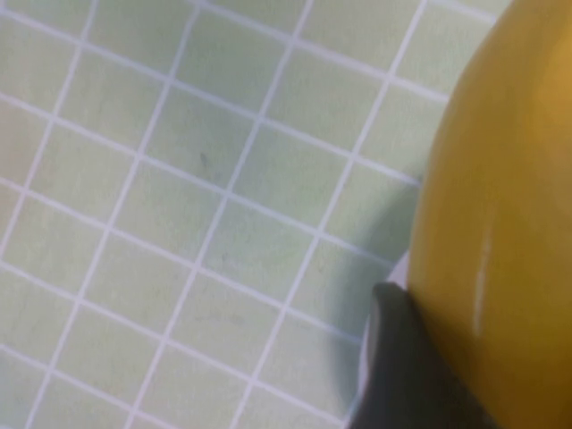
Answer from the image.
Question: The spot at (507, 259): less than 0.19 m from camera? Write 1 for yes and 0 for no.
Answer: 1

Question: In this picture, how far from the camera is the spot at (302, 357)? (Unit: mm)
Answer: 269 mm.

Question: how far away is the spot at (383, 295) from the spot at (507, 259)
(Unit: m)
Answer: 0.025 m.

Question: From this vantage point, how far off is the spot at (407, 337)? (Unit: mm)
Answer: 91 mm.

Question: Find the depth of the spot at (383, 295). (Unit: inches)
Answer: 4.4 in.

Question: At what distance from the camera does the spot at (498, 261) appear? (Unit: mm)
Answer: 102 mm.

